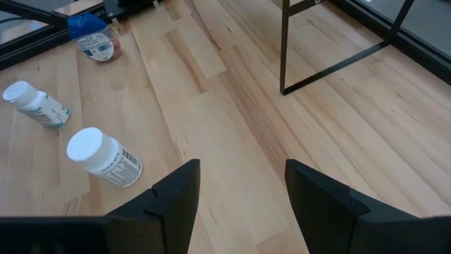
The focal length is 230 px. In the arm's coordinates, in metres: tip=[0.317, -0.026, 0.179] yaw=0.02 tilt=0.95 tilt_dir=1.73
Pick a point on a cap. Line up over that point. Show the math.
Cap: at (91, 151)
Spot straight below the gripper: (265, 232)
Offset right in the picture ≈ -0.179 m
Offset up in the picture ≈ 0.073 m
Picture right, in the arm's axes = (cos(yaw), sin(yaw)) = (cos(0.02), sin(0.02)) = (1.000, 0.020)
Picture up, in the arm's axes = (-sin(yaw), cos(yaw)) = (-0.020, 1.000)
Move = offset right × picture right + offset up × picture up = -0.179 × (1.000, 0.020) + 0.073 × (-0.020, 1.000) = (-0.180, 0.069) m
Target = tip + move = (0.317, -0.026) + (-0.180, 0.069) = (0.137, 0.043) m
Distance to move = √((-0.180)² + 0.069²) = 0.193 m
Lined up already (within 0.02 m)? 0.193 ≥ 0.02, so no
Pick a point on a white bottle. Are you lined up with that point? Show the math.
White bottle: at (33, 102)
Spot straight below the gripper: (265, 232)
Offset right in the picture ≈ -0.341 m
Offset up in the picture ≈ 0.186 m
Picture right, in the arm's axes = (cos(yaw), sin(yaw)) = (cos(0.02), sin(0.02)) = (1.000, 0.020)
Picture up, in the arm's axes = (-sin(yaw), cos(yaw)) = (-0.020, 1.000)
Move = offset right × picture right + offset up × picture up = -0.341 × (1.000, 0.020) + 0.186 × (-0.020, 1.000) = (-0.345, 0.179) m
Target = tip + move = (0.317, -0.026) + (-0.345, 0.179) = (-0.028, 0.153) m
Distance to move = √((-0.345)² + 0.179²) = 0.389 m
Lined up (within 0.02 m)? 0.389 ≥ 0.02, so no
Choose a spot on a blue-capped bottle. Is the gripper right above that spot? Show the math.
Blue-capped bottle: at (91, 32)
Spot straight below the gripper: (265, 232)
Offset right in the picture ≈ -0.280 m
Offset up in the picture ≈ 0.334 m
Picture right, in the arm's axes = (cos(yaw), sin(yaw)) = (cos(0.02), sin(0.02)) = (1.000, 0.020)
Picture up, in the arm's axes = (-sin(yaw), cos(yaw)) = (-0.020, 1.000)
Move = offset right × picture right + offset up × picture up = -0.280 × (1.000, 0.020) + 0.334 × (-0.020, 1.000) = (-0.287, 0.328) m
Target = tip + move = (0.317, -0.026) + (-0.287, 0.328) = (0.030, 0.302) m
Distance to move = √((-0.287)² + 0.328²) = 0.436 m
Lined up (within 0.02 m)? 0.436 ≥ 0.02, so no
